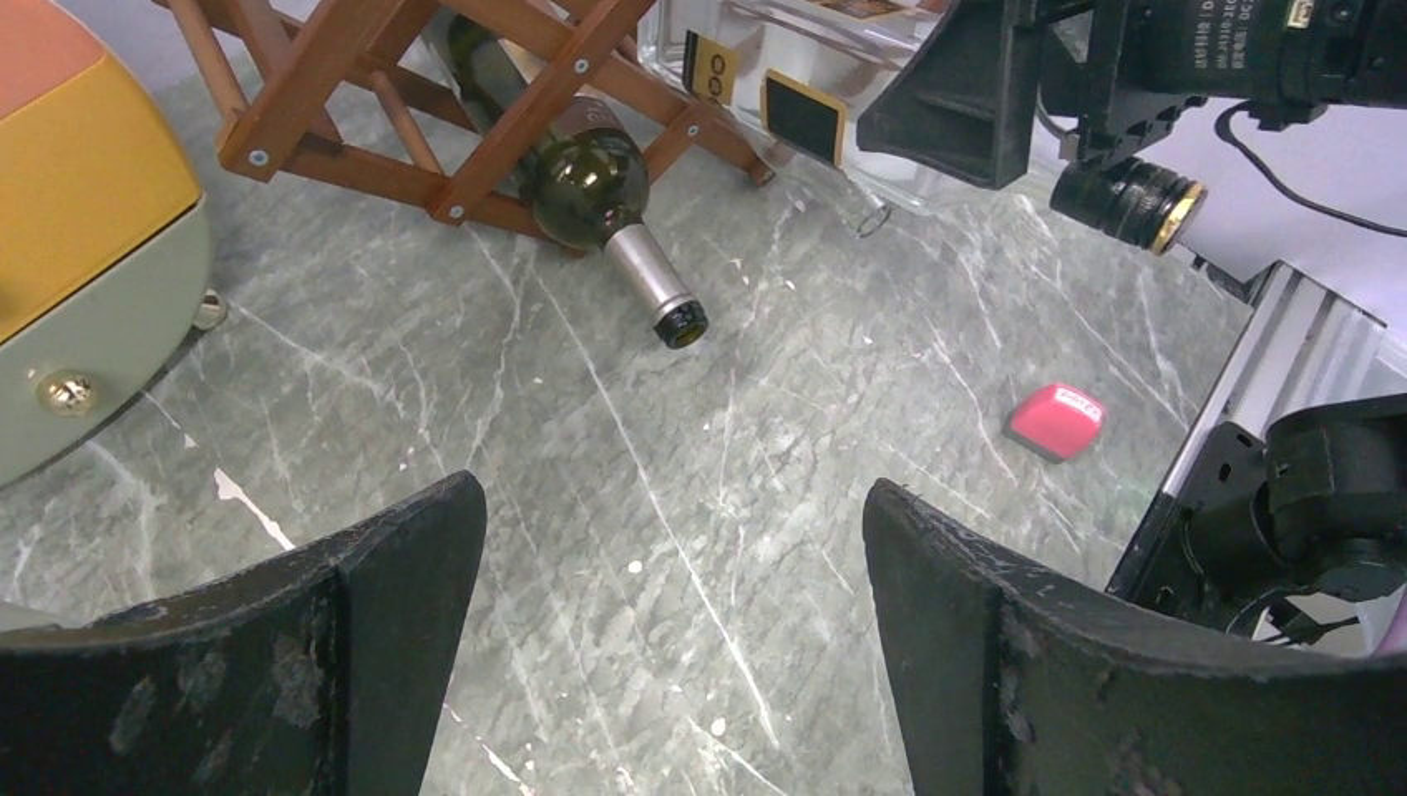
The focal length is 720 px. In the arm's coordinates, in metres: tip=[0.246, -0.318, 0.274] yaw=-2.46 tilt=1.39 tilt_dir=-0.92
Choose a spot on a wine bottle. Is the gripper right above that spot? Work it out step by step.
Wine bottle: pixel (591, 186)
Where the gripper would land: (612, 672)
Offset right in the image ≈ -0.033 m
Offset up in the image ≈ 0.237 m
Image right, in the arm's axes = (cos(yaw), sin(yaw)) = (cos(-2.46), sin(-2.46)) = (-0.777, -0.630)
Image up, in the arm's axes = (-sin(yaw), cos(yaw)) = (0.630, -0.777)
Move = offset right × image right + offset up × image up = -0.033 × (-0.777, -0.630) + 0.237 × (0.630, -0.777) = (0.175, -0.163) m
New position = tip + move = (0.246, -0.318) + (0.175, -0.163) = (0.421, -0.481) m
Distance to move = √(0.175² + (-0.163)²) = 0.239 m
Lined up (within 0.02 m)? 0.239 ≥ 0.02, so no
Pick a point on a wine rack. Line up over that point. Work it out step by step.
Wine rack: pixel (500, 150)
Where the gripper would land: (612, 672)
Offset right in the image ≈ -0.081 m
Offset up in the image ≈ 0.235 m
Image right, in the arm's axes = (cos(yaw), sin(yaw)) = (cos(-2.46), sin(-2.46)) = (-0.777, -0.630)
Image up, in the arm's axes = (-sin(yaw), cos(yaw)) = (0.630, -0.777)
Move = offset right × image right + offset up × image up = -0.081 × (-0.777, -0.630) + 0.235 × (0.630, -0.777) = (0.211, -0.132) m
New position = tip + move = (0.246, -0.318) + (0.211, -0.132) = (0.457, -0.450) m
Distance to move = √(0.211² + (-0.132)²) = 0.249 m
Lined up before moving (within 0.02 m)? 0.249 ≥ 0.02, so no
